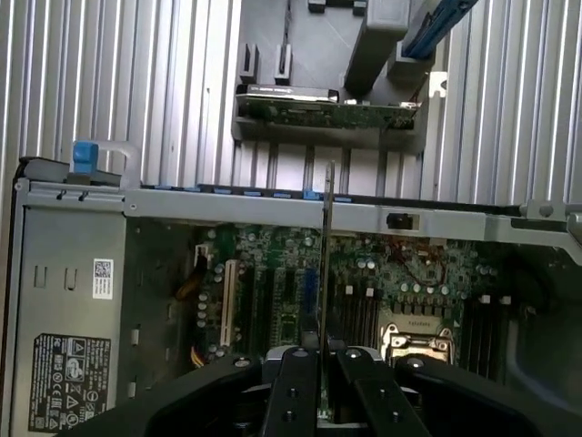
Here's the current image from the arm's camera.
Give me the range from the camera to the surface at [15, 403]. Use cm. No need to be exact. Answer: 23
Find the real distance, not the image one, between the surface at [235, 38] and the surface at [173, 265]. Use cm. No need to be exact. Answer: 25
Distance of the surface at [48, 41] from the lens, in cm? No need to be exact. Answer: 39
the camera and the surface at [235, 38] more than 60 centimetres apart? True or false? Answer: False
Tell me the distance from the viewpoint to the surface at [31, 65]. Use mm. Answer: 388
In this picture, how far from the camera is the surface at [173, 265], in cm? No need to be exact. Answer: 32
